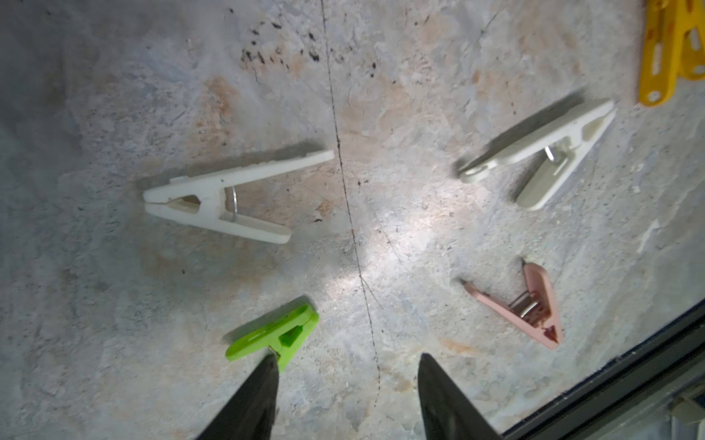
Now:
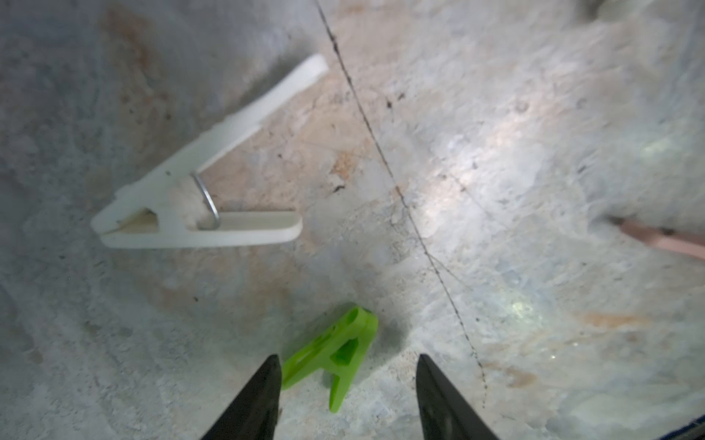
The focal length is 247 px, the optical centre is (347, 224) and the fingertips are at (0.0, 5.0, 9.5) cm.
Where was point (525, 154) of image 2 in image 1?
[422, 232]
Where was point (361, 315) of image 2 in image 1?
[308, 310]
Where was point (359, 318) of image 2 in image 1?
[307, 312]
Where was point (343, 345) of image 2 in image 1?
[291, 329]
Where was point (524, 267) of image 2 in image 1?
[414, 299]
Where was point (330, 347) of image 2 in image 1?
[280, 329]
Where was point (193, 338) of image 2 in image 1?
[164, 305]
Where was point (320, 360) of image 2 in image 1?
[269, 339]
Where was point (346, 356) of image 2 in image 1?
[289, 341]
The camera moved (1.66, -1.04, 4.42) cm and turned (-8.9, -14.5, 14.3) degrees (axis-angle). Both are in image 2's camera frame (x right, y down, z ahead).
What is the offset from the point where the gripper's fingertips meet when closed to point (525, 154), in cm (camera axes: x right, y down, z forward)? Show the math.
Match in image 1: (422, 232)
Lens distortion: small
Without the rotation = (422, 232) rotated by (8.9, 14.5, -14.3) degrees = (493, 162)
Disparity in x = 493 - 525 = -32 px
Pixels from centre = 493 - 347 = 146 px
Depth = (focal length * move right - pixels from centre * move ahead) / disparity = (247 * 1.66 - 146 * 4.42) / (-32) = (410.02 - 645.32) / (-32) = -235.3 / (-32) = 7.4 cm
Right of the camera = (x - centre x) * depth / focal length = (525 - 347) * 7.4 / 247 = 5.3 cm
Down from the camera = (y - centre y) * depth / focal length = (154 - 224) * 7.4 / 247 = -2.1 cm
Offset = (right, down, depth) - fingertips = (5.3, -2.1, 7.4) - (0.0, 5.0, 9.5) = (5.3, -7.1, -2.1) cm
Is that point where the fingertips would close? no
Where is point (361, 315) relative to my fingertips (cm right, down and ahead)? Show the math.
Match in image 1: (308, 310)
Lens distortion: small
Without the rotation = (308, 310) rotated by (8.9, 14.5, -14.3) degrees = (388, 268)
Disparity in y = 268 - 315 = -47 px
Pixels from centre = 268 - 224 = 44 px
Depth = (focal length * move down - pixels from centre * move ahead) / disparity = (247 * (-1.04) - 44 * 4.42) / (-47) = (-256.88 - 194.48) / (-47) = -451.36 / (-47) = 9.6 cm
Right of the camera: about 0.5 cm
Down from the camera: about 3.3 cm
Offset = (right, down, depth) - fingertips = (0.5, 3.3, 9.6) - (0.0, 5.0, 9.5) = (0.5, -1.7, 0.1) cm
Is that point where the fingertips would close? maybe
